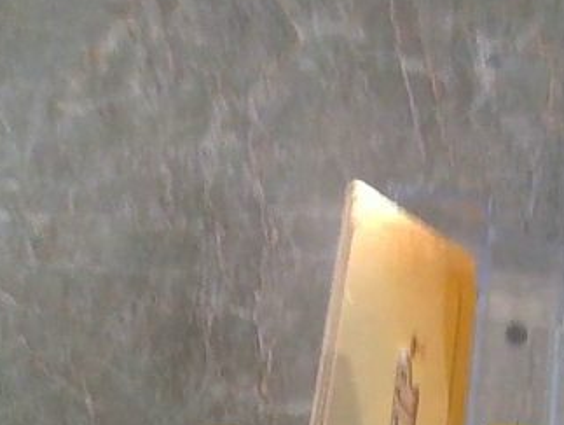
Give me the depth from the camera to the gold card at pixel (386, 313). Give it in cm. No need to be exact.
About 14 centimeters
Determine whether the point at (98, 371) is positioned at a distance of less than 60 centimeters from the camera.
Yes
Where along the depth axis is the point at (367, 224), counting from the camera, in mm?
About 136 millimeters
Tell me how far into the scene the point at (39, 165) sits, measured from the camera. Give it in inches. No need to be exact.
About 11 inches
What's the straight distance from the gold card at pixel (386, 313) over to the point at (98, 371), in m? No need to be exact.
About 0.14 meters
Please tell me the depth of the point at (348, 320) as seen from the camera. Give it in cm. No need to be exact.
About 13 centimeters
